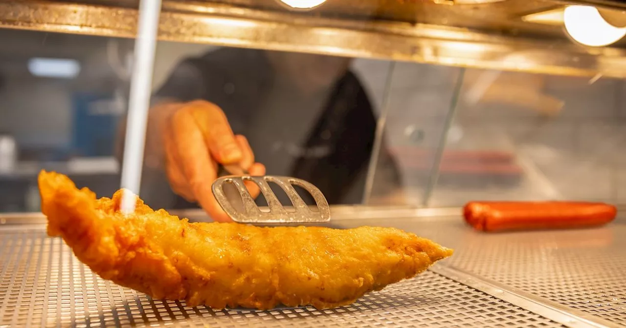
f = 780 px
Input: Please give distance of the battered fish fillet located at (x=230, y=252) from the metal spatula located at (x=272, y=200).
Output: 65 millimetres
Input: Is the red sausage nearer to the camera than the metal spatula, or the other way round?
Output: the metal spatula
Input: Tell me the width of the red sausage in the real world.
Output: 27 millimetres
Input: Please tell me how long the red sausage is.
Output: 157 millimetres
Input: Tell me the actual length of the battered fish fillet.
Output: 272 millimetres
